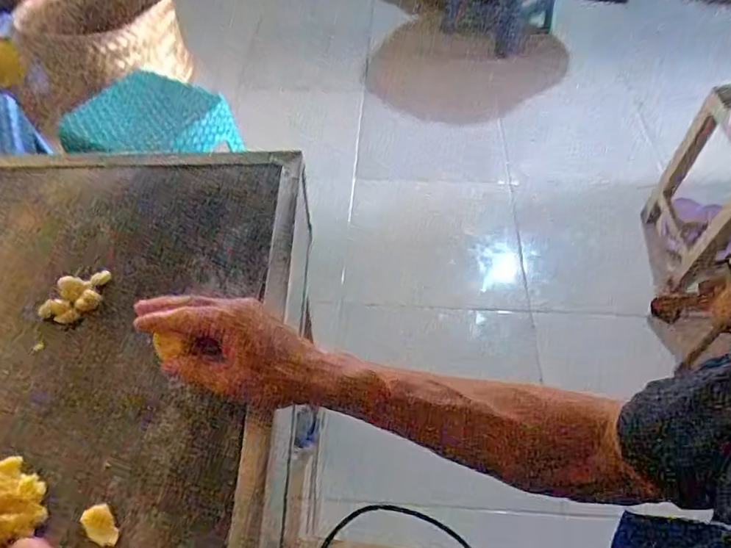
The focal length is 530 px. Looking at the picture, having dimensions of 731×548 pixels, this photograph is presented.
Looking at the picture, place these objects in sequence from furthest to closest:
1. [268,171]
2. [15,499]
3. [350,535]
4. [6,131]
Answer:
1. [6,131]
2. [268,171]
3. [350,535]
4. [15,499]

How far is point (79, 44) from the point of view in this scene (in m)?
1.51

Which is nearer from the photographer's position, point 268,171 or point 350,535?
point 350,535

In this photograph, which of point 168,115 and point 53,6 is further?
point 53,6

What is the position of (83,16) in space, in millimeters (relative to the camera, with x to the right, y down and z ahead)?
(-752, -687, 1421)

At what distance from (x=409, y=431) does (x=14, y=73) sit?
188.2 cm

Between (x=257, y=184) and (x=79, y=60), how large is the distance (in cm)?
127.9

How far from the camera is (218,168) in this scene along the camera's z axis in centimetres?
62.3

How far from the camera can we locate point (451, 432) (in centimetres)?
43.4

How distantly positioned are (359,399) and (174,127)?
0.92 metres

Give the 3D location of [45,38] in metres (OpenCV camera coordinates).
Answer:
(-0.919, -0.676, 1.529)

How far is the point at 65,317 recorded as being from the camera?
49.6 cm

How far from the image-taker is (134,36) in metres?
1.50

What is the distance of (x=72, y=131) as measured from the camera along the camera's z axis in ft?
3.69

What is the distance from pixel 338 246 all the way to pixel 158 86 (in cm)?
56.9

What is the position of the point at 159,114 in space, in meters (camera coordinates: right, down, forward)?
(-0.439, -0.339, 1.135)

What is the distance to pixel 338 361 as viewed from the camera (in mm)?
429

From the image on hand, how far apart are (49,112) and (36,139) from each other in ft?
2.23

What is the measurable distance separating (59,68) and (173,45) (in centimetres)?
34.1

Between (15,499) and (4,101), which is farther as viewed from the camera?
(4,101)

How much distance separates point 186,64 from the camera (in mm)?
1626

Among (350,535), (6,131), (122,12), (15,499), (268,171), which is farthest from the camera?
(122,12)

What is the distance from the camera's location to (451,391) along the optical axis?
43.0cm
